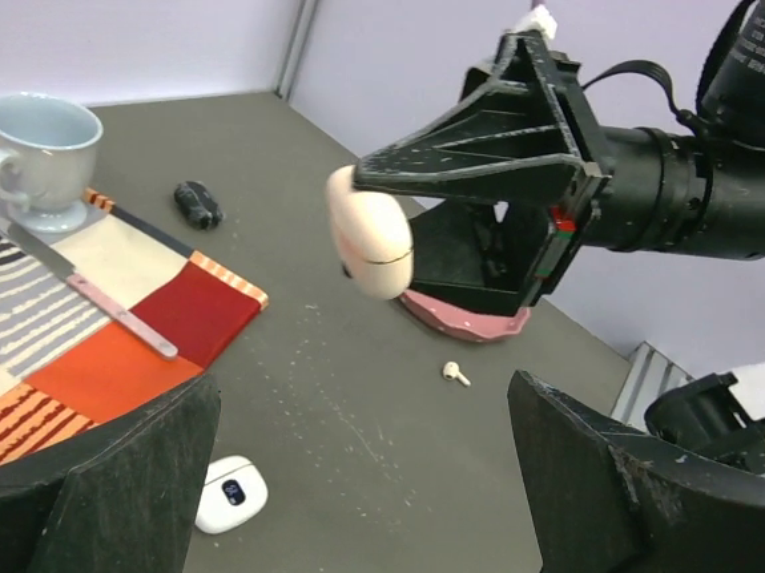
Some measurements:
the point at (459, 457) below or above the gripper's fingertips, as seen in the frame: Below.
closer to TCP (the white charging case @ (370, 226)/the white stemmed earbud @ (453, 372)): The white charging case.
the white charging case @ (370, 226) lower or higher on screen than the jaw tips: Higher.
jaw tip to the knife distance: 0.408 metres.
